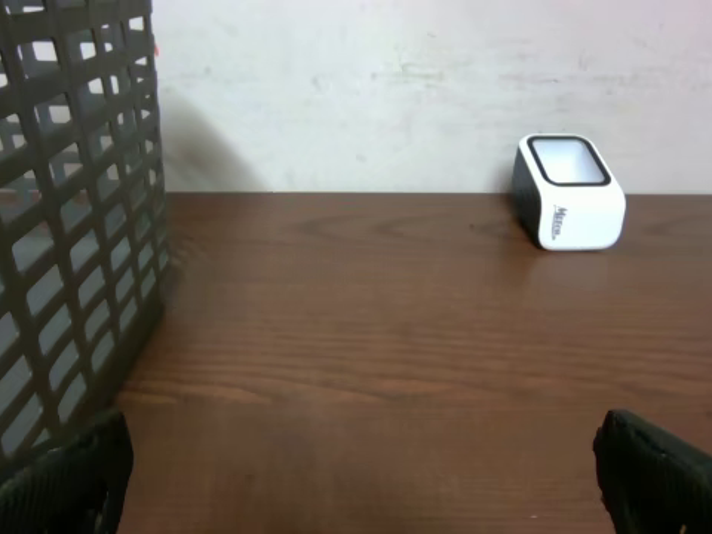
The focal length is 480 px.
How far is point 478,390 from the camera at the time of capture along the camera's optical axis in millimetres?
329

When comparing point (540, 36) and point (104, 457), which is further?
point (540, 36)

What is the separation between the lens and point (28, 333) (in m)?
0.203

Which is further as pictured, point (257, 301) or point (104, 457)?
point (257, 301)

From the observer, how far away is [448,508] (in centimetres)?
25.6

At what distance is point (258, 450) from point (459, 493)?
11.8cm

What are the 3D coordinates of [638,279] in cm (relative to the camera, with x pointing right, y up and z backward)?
(26.9, -1.2, -45.4)

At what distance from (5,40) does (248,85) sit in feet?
1.305

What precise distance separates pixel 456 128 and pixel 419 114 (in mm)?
48

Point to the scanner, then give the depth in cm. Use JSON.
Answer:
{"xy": [567, 195], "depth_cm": 47.1}

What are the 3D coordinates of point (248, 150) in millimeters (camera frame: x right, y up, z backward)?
(-132, 143, -593)

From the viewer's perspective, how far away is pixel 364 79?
0.550m

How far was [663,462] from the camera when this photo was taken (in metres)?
0.071

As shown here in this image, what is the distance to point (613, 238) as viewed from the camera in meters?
0.491

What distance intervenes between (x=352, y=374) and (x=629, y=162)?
0.488m

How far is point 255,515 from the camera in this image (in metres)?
0.252

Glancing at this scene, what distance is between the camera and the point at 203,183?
61.6 cm

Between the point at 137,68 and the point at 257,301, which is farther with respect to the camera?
the point at 257,301
